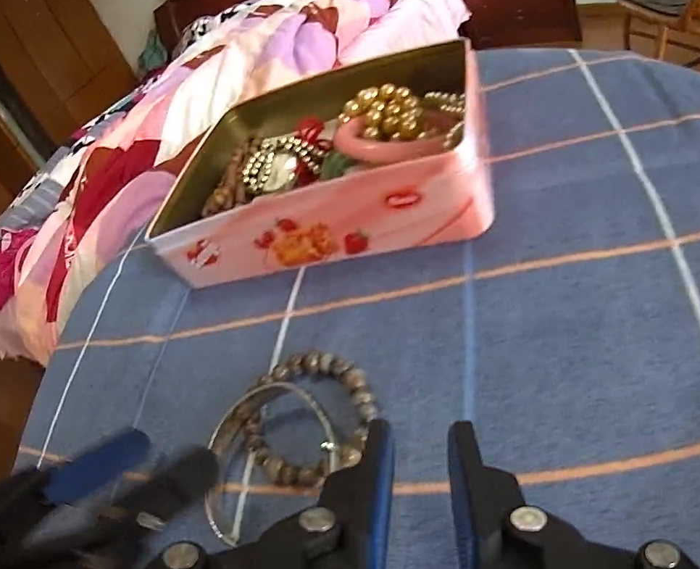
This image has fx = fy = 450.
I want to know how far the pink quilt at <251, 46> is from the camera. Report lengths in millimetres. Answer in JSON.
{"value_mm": 854}

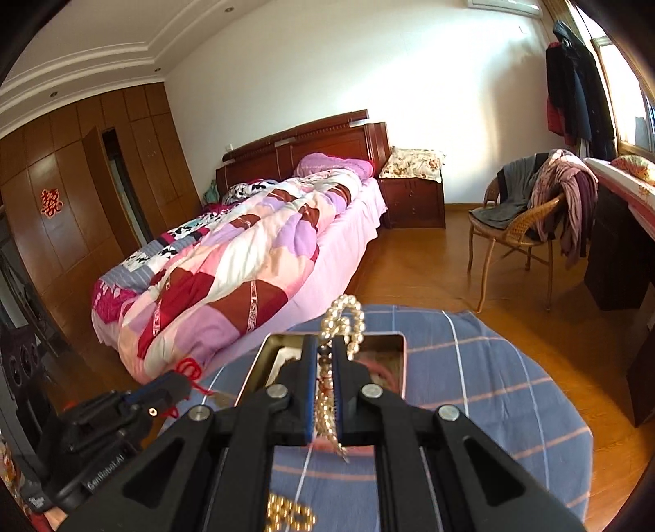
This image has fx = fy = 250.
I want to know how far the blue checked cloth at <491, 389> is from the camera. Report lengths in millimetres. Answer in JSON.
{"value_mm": 229}

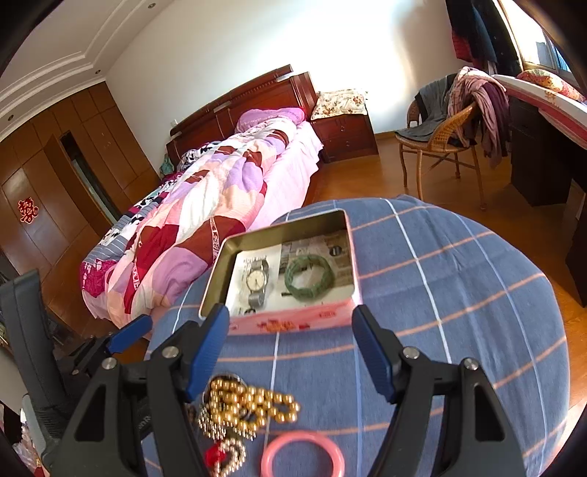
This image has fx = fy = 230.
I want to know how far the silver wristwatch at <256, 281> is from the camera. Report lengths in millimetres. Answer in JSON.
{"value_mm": 307}

